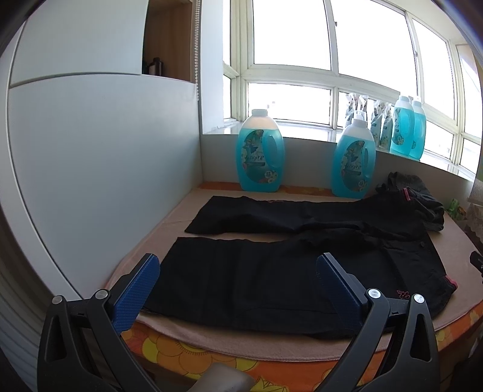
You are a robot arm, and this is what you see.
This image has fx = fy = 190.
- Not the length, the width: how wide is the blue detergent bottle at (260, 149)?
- 15.7 cm
